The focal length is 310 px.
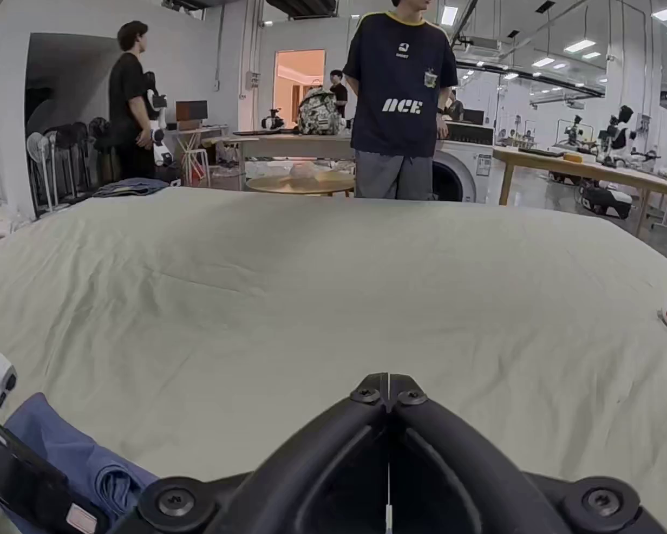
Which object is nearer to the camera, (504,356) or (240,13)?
(504,356)

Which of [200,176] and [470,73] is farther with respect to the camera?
[470,73]

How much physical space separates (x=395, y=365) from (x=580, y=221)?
89.7 cm

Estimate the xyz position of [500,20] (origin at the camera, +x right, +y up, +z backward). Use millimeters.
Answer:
(3767, 5948, -4985)

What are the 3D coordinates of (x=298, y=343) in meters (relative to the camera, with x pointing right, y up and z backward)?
(-0.043, -0.092, -0.364)

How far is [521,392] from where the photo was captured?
0.268m

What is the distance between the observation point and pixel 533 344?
0.328 metres

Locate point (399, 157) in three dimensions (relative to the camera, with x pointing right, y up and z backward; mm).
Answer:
(263, 446, -1182)

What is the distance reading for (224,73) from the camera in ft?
16.951

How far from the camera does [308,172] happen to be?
205.2 cm

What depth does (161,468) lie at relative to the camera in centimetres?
21.0

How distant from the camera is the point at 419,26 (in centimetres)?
100.5

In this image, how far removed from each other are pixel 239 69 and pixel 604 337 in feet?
21.571

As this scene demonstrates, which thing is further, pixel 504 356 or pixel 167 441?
pixel 504 356

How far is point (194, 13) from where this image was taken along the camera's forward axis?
14.582 feet

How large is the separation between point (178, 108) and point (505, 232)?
5.566m

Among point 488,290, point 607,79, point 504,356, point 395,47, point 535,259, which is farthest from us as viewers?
point 607,79

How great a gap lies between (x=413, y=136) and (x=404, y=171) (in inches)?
6.03

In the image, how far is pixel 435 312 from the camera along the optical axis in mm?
408

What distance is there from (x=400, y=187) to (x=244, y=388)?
1.111 m

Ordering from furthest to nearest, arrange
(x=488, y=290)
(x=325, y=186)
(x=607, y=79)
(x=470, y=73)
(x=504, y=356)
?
(x=470, y=73) > (x=607, y=79) > (x=325, y=186) > (x=488, y=290) > (x=504, y=356)

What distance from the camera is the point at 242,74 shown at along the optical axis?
17.160 feet

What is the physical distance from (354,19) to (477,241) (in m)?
6.431
